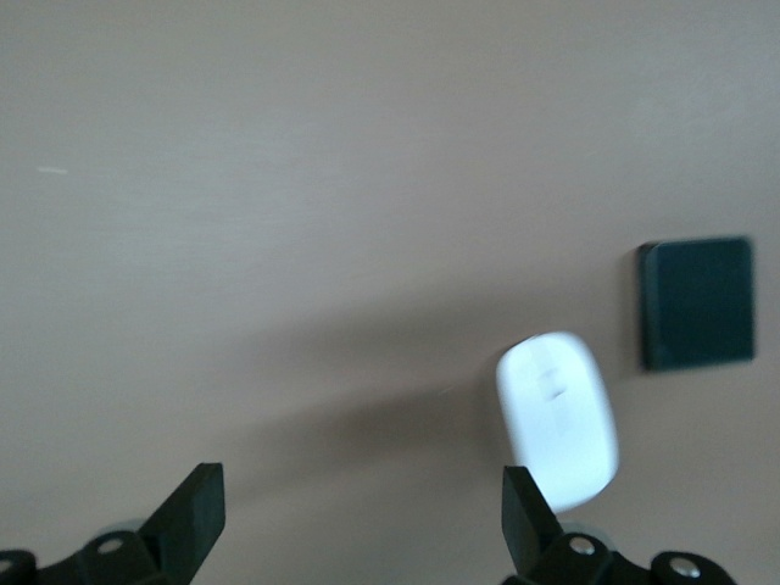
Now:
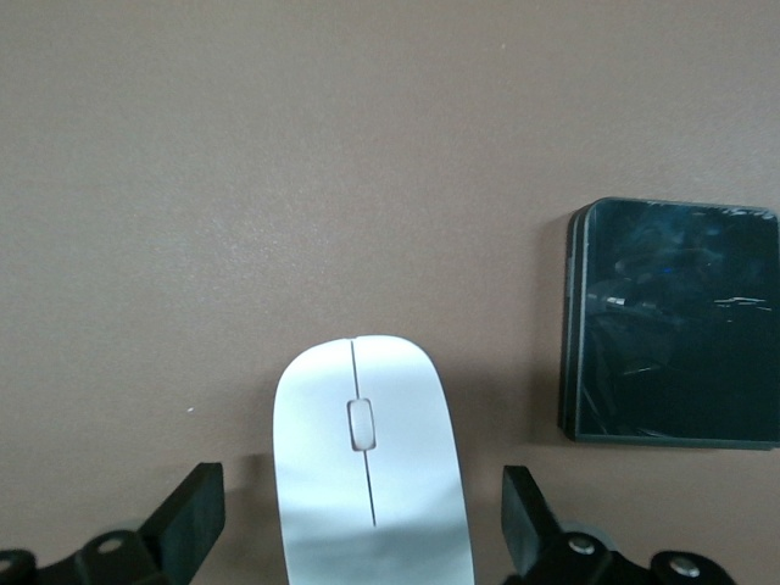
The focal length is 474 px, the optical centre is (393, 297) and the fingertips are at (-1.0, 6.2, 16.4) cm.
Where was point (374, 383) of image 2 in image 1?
[559, 360]
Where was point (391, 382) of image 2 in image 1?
[568, 358]
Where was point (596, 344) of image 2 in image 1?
[664, 321]
